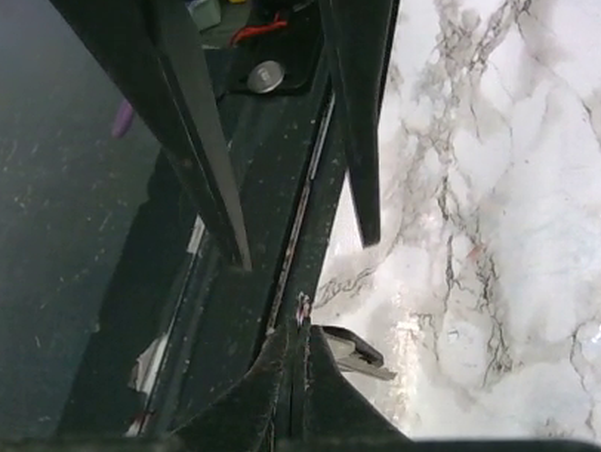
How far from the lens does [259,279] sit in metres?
0.372

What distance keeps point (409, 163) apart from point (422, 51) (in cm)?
9.3

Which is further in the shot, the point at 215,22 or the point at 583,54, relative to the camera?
the point at 215,22

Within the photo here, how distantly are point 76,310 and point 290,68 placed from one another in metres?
0.235

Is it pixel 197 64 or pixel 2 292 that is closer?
pixel 197 64

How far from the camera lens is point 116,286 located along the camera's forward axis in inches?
16.10

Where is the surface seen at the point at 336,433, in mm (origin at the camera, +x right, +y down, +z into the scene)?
(5, 29, 80)

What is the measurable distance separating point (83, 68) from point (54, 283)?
8.49 inches

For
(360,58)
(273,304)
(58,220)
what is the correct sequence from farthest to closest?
(58,220) → (273,304) → (360,58)

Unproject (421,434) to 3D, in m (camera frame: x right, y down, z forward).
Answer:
(0.062, 0.108, 0.291)

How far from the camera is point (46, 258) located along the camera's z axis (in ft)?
1.467

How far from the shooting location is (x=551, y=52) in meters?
0.373

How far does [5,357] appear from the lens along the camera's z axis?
415mm

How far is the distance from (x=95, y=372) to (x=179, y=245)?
0.329ft

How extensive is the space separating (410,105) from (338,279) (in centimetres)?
13.1

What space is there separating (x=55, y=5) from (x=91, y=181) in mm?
378

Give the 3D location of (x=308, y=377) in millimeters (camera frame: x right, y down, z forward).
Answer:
(2, 28, 106)

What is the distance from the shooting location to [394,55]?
16.51 inches

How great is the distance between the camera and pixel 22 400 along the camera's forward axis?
392 mm

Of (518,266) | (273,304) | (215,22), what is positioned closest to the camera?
(518,266)

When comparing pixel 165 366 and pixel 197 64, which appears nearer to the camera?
pixel 197 64

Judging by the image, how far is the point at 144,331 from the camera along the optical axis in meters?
0.382

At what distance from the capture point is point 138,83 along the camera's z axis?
12.2 centimetres
